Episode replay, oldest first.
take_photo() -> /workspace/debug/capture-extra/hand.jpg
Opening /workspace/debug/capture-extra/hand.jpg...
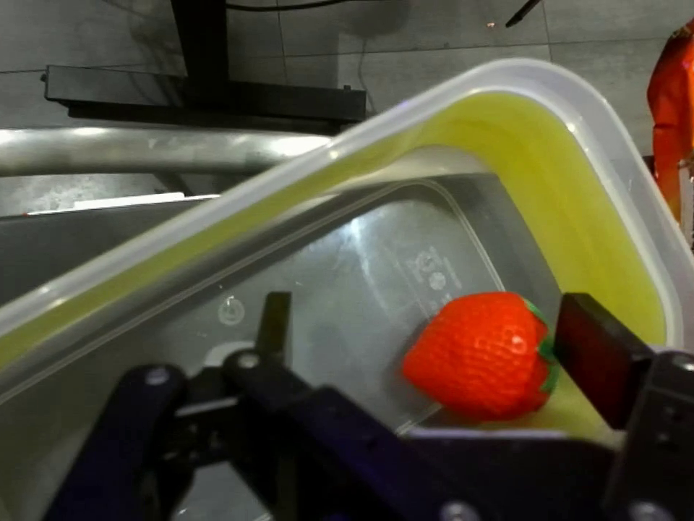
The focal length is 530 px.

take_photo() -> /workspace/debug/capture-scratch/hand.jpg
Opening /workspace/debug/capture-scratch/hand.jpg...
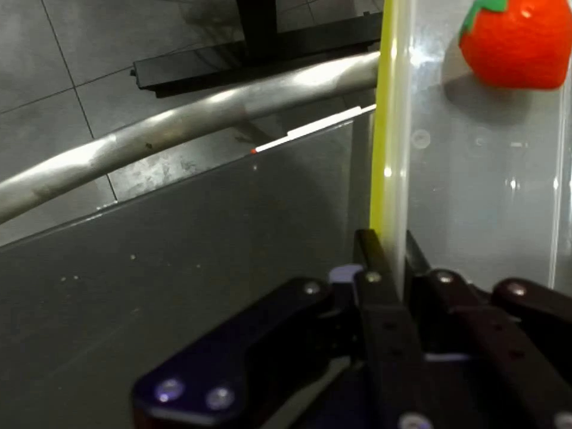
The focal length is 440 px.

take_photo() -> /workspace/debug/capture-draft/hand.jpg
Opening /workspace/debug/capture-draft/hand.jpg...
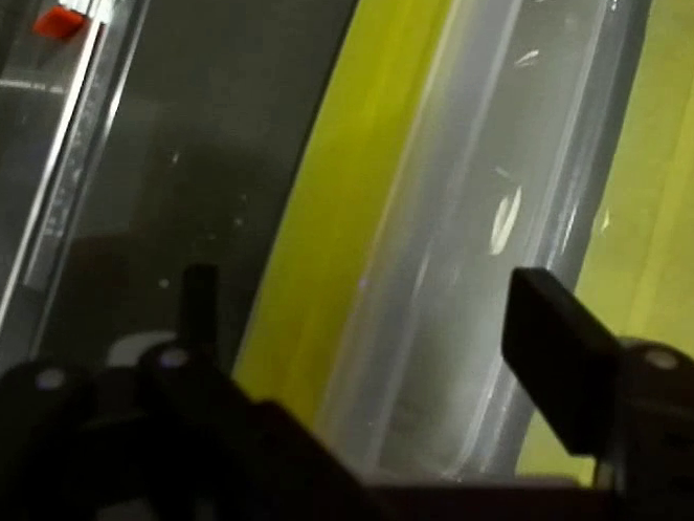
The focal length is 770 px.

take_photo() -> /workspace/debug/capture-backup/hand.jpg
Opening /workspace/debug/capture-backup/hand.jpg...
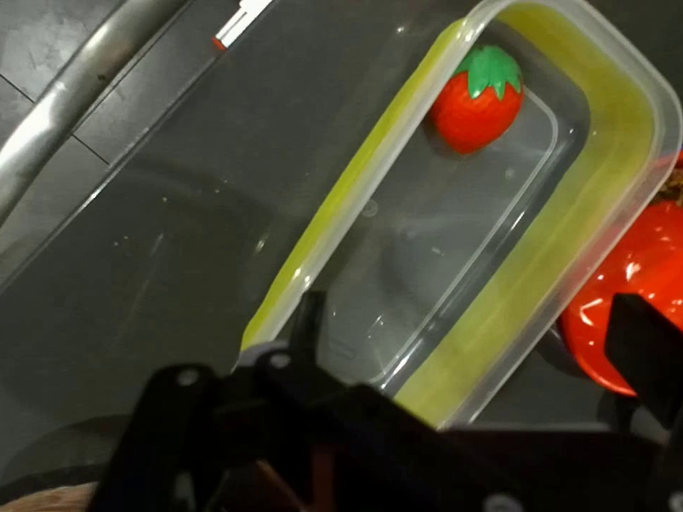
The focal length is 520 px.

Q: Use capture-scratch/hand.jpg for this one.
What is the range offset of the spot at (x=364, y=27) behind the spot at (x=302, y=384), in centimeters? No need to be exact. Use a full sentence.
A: Relative to the spot at (x=302, y=384), the spot at (x=364, y=27) is further back by 84 centimeters.
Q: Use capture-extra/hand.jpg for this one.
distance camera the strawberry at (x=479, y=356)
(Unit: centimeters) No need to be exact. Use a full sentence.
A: Seen from the camera, the strawberry at (x=479, y=356) lies at a depth of 17 centimeters.
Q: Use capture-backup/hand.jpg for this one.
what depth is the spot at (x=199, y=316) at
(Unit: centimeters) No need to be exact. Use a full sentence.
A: The distance from the camera to the spot at (x=199, y=316) comes out to 29 centimeters.
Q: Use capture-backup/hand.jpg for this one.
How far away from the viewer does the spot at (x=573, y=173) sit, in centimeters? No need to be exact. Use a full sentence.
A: The z-distance from the camera to the spot at (x=573, y=173) is 28 centimeters.
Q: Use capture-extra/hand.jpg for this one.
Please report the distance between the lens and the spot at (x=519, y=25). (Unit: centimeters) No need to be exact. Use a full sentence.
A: The distance from the camera to the spot at (x=519, y=25) is 115 centimeters.
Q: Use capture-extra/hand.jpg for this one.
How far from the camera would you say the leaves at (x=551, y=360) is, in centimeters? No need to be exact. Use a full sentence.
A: The leaves at (x=551, y=360) appear at a camera distance of 16 centimeters.
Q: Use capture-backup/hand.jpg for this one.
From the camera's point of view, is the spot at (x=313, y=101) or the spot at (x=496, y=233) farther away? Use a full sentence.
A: As for the spot at (x=496, y=233) and the spot at (x=313, y=101), the farther away is the spot at (x=496, y=233).
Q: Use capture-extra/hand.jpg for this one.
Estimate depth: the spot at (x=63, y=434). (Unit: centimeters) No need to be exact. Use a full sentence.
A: The camera depth at the spot at (x=63, y=434) is 18 centimeters.
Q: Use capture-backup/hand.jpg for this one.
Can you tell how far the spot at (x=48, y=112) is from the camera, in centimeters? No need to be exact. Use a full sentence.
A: The camera depth at the spot at (x=48, y=112) is 31 centimeters.
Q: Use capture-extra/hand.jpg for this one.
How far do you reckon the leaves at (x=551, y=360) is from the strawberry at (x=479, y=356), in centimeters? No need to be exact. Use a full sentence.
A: The real-world distance between the leaves at (x=551, y=360) and the strawberry at (x=479, y=356) is approximately 2 centimeters.
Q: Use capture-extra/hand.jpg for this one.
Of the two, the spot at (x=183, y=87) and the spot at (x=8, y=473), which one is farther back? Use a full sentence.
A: Between the spot at (x=183, y=87) and the spot at (x=8, y=473), the greater distance from the camera belongs to the spot at (x=183, y=87).
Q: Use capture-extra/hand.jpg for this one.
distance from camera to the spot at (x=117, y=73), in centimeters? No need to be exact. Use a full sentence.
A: The distance between the lens and the spot at (x=117, y=73) is 90 centimeters.
